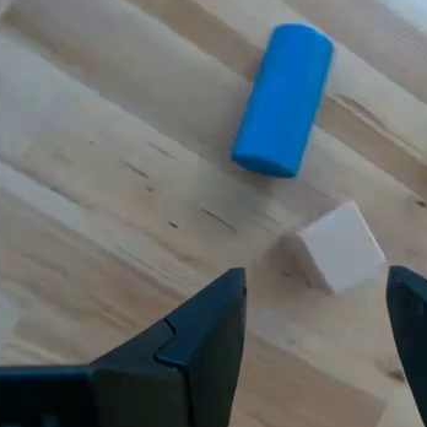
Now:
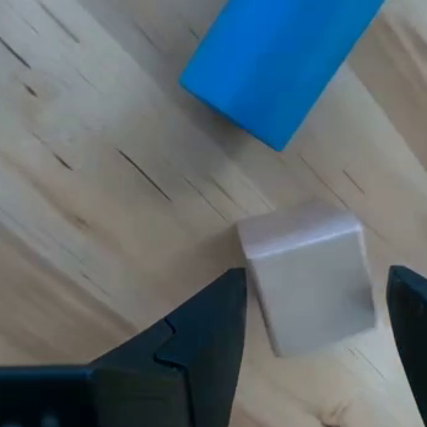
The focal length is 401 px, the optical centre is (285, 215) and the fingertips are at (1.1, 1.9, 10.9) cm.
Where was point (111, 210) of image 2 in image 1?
[205, 247]
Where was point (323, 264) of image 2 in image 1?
[341, 227]
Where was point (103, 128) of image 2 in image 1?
[192, 199]
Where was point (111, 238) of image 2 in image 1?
[208, 266]
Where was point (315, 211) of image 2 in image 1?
[328, 207]
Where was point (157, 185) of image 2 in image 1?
[229, 225]
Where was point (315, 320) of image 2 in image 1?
[348, 259]
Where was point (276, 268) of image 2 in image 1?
[316, 236]
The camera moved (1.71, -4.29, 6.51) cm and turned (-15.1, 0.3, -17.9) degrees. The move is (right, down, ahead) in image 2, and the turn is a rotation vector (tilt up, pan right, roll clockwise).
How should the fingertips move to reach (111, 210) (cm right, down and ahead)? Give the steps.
In image 1: (205, 247)
Lens distortion: small
With the camera's turn undone = (205, 247) rotated by (15.1, -0.3, 17.9) degrees = (212, 115)
Disparity in x = 212 - 111 = 101 px
Pixels from centre = 212 - 285 = -73 px
Depth = (focal length * move right - pixels from centre * move ahead) / disparity = (401 * 1.71 - (-73) * 6.51) / 101 = (685.71 - (-475.23)) / 101 = 1160.94 / 101 = 11.5 cm
Right of the camera = (x - centre x) * depth / focal length = (111 - 285) * 11.5 / 401 = -5.0 cm
Down from the camera = (y - centre y) * depth / focal length = (210 - 215) * 11.5 / 401 = -0.1 cm
From the fingertips = (right, down, depth) - fingertips = (-5.0, -0.1, 11.5) - (1.1, 1.9, 10.9) = (-6.1, -2.0, 0.6) cm
Between the fingers? no
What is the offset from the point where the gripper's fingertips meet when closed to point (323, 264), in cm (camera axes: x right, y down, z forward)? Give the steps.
In image 1: (341, 227)
Lens distortion: small
With the camera's turn undone = (341, 227) rotated by (15.1, -0.3, 17.9) degrees = (350, 138)
Disparity in y = 138 - 264 = -126 px
Pixels from centre = 138 - 215 = -77 px
Depth = (focal length * move down - pixels from centre * move ahead) / disparity = (401 * (-4.29) - (-77) * 6.51) / (-126) = (-1720.29 - (-501.27)) / (-126) = -1219.02 / (-126) = 9.7 cm
Right of the camera = (x - centre x) * depth / focal length = (323 - 285) * 9.7 / 401 = 0.9 cm
Down from the camera = (y - centre y) * depth / focal length = (264 - 215) * 9.7 / 401 = 1.2 cm
From the fingertips = (right, down, depth) - fingertips = (0.9, 1.2, 9.7) - (1.1, 1.9, 10.9) = (-0.2, -0.7, -1.2) cm
Between the fingers? maybe
